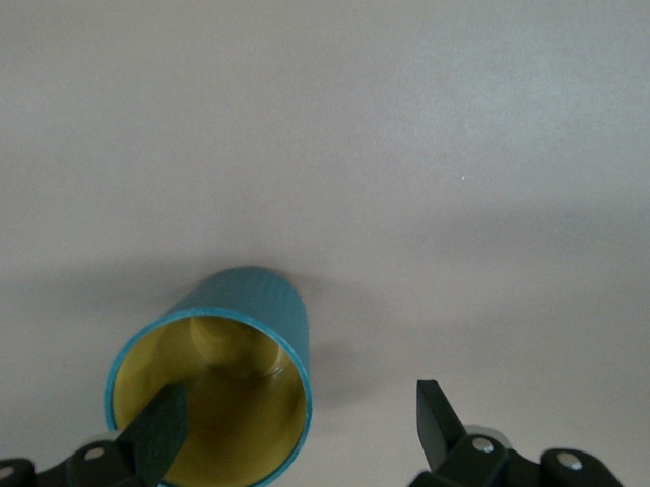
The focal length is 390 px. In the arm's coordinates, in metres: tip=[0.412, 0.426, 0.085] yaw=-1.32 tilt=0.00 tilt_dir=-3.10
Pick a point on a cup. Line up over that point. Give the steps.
Cup: pixel (214, 399)
Spot straight below the gripper: (301, 388)
Error right in the picture ≈ -0.050 m
Error up in the picture ≈ -0.031 m
Picture right, in the arm's axes = (cos(yaw), sin(yaw)) = (cos(-1.32), sin(-1.32)) = (0.248, -0.969)
Picture up, in the arm's axes = (-sin(yaw), cos(yaw)) = (0.969, 0.248)
Move = error right × picture right + error up × picture up = -0.050 × (0.248, -0.969) + (-0.031) × (0.969, 0.248) = (-0.042, 0.041) m
New position = tip + move = (0.412, 0.426) + (-0.042, 0.041) = (0.370, 0.467) m
Distance to move = √((-0.042)² + 0.041²) = 0.059 m
Lined up before the move (within 0.02 m)? 0.059 ≥ 0.02, so no
